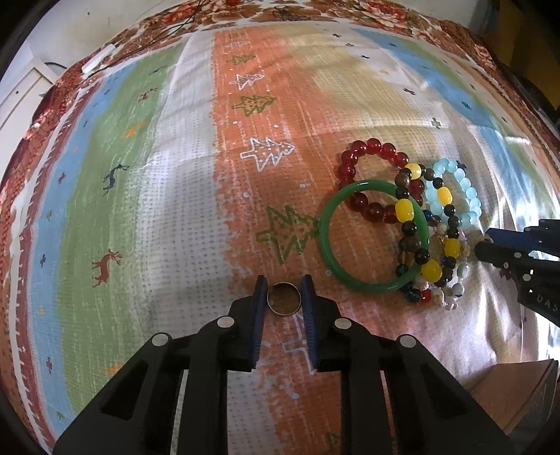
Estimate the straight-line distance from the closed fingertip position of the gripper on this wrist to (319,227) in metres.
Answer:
0.043

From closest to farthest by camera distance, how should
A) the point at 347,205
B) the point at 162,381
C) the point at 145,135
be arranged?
the point at 162,381, the point at 347,205, the point at 145,135

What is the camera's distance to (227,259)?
0.124 metres

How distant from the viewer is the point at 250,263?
0.124 meters

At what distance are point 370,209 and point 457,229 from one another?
0.070m

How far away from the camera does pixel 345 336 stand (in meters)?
0.070

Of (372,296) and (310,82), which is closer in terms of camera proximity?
(372,296)

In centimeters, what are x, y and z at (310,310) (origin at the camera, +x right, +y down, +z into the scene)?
(1.2, 3.5, 8.9)

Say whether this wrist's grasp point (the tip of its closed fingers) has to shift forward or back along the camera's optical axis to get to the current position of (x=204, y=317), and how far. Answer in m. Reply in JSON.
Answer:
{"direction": "back", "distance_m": 0.021}

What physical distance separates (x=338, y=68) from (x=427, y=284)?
26.6cm

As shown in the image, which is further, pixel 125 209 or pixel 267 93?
pixel 267 93

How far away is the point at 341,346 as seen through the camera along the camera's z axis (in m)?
0.069

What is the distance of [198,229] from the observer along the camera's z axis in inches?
5.15

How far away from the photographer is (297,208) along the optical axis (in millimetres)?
139

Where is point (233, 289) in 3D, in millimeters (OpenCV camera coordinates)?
(-29, 33, 117)

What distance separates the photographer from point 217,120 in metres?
0.175

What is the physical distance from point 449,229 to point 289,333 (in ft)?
0.424

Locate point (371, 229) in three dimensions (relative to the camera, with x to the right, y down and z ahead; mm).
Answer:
(59, -1, 135)

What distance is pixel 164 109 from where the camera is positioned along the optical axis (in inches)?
7.41

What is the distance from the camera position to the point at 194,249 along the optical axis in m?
0.125

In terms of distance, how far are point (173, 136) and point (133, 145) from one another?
0.048m

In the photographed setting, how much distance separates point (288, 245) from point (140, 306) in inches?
4.12

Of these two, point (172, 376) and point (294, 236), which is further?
point (294, 236)

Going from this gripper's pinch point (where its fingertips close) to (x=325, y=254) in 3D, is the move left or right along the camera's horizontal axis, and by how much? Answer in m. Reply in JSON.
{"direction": "right", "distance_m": 0.025}

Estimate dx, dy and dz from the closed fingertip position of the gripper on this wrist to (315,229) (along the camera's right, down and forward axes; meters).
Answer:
(0.020, -0.036, 0.004)

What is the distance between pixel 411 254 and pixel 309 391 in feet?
0.338

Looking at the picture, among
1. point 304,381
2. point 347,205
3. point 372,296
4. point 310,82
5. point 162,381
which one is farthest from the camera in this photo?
point 310,82
